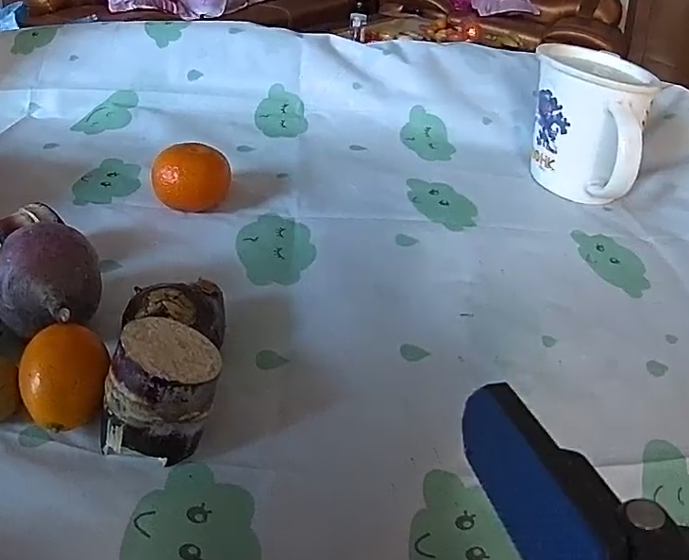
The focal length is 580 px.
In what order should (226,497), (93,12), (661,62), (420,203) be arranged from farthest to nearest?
1. (661,62)
2. (93,12)
3. (420,203)
4. (226,497)

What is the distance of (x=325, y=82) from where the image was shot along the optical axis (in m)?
0.474

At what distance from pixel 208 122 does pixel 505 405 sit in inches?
15.63

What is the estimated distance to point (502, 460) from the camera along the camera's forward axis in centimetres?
9.9

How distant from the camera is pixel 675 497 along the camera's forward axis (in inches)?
7.82

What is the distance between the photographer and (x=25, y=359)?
18.8 centimetres

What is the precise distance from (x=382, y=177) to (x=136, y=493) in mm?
275

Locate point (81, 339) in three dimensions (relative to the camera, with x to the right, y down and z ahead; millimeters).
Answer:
(-95, 23, 196)

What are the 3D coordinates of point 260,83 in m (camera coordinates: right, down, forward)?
(-0.068, -0.168, 0.473)

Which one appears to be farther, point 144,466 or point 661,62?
point 661,62

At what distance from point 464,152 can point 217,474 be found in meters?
0.340

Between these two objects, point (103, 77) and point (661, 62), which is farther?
point (661, 62)

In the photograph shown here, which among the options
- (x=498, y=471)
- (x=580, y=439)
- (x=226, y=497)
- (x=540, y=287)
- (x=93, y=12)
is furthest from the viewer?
(x=93, y=12)

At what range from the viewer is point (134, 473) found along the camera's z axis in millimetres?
187

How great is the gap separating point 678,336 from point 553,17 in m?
3.516

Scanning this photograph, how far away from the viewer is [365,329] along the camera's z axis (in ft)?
0.874

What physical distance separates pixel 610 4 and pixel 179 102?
3.708 m

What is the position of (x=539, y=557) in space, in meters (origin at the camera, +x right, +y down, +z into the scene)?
(0.033, 0.044, 0.082)

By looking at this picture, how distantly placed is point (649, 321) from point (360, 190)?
0.201 metres

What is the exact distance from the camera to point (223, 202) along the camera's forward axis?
0.348 m

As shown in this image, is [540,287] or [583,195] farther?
[583,195]

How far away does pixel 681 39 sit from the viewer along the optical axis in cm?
341.6

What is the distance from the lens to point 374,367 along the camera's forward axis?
0.247 meters
